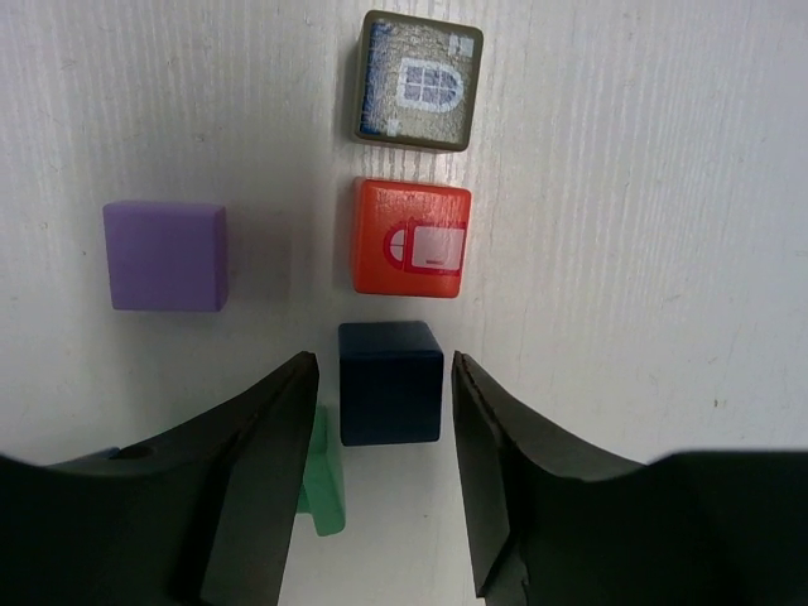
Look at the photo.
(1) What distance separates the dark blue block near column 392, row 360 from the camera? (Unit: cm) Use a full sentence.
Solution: Looking through the camera, the dark blue block near column 392, row 360 is about 14.0 cm away.
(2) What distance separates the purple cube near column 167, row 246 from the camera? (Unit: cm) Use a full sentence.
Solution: Looking through the camera, the purple cube near column 167, row 246 is about 13.6 cm away.
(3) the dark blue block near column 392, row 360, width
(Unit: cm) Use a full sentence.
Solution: The breadth of the dark blue block near column 392, row 360 is about 2.9 cm.
